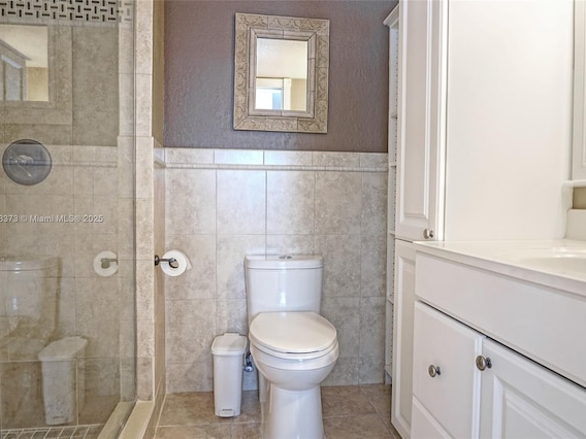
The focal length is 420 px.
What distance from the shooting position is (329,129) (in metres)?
2.24

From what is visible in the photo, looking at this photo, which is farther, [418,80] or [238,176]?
[238,176]

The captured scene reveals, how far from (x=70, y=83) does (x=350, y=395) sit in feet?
6.29

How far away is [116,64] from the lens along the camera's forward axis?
175cm

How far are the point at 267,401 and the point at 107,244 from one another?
0.94 metres

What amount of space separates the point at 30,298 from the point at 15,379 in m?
0.24

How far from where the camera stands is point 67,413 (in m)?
1.47

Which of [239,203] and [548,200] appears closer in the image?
[548,200]

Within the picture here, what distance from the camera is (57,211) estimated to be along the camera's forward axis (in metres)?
1.43

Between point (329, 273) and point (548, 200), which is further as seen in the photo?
point (329, 273)

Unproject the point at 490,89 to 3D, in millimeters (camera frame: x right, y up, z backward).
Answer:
(641, 423, -1336)

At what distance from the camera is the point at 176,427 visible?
73.8 inches

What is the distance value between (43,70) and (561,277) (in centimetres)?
161

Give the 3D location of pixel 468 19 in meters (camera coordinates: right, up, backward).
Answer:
(0.56, 0.64, -1.32)

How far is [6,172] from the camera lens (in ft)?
4.08

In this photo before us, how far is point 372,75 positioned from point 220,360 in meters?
1.67

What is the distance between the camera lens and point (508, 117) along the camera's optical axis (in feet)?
4.40

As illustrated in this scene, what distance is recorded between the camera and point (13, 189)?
127 cm

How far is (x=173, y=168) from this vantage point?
84.1 inches

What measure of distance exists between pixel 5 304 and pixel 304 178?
4.65 feet

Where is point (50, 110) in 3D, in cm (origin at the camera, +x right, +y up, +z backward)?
(-82, 37, -143)
